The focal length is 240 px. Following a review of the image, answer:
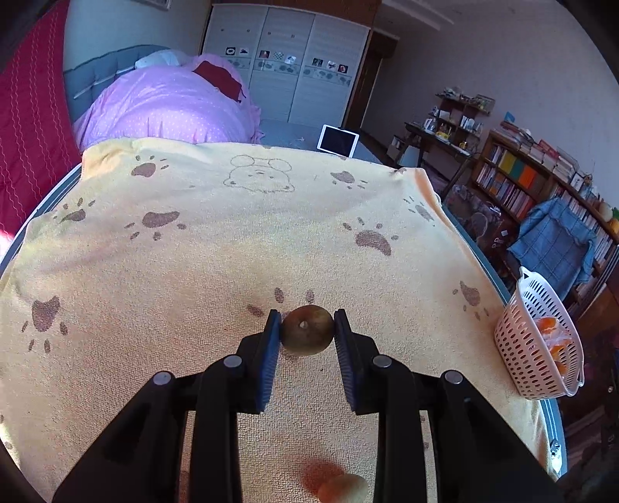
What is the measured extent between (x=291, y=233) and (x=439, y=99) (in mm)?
3564

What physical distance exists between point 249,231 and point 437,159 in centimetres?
319.6

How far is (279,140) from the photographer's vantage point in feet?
5.322

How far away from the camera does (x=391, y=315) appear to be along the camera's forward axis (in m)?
0.208

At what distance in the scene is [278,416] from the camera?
12.7 cm

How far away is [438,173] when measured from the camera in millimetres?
2587

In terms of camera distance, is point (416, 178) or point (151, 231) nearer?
point (151, 231)

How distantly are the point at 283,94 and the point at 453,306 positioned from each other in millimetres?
3684

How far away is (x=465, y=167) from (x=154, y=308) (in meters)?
2.493

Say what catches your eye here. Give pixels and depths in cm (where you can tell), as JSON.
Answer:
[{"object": "tablet", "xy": [337, 140], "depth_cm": 132.2}, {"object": "pale orange fruit", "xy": [343, 488]}, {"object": "white perforated basket", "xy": [540, 341]}, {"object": "round brown-green fruit", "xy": [306, 330], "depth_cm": 11.1}, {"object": "yellow paw-print towel", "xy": [217, 248], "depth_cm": 20.5}, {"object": "pink duvet", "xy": [166, 105], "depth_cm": 67.7}]

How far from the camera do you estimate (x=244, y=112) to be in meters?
1.223

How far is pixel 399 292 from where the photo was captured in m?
0.229

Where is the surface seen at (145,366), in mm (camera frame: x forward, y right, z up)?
(123, -111, -76)

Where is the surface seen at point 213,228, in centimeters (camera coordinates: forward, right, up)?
(22.1, -9.2, 2.7)

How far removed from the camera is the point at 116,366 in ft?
0.372

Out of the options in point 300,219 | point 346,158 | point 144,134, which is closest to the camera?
point 300,219

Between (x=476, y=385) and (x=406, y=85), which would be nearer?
(x=476, y=385)

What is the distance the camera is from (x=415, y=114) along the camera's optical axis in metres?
2.962
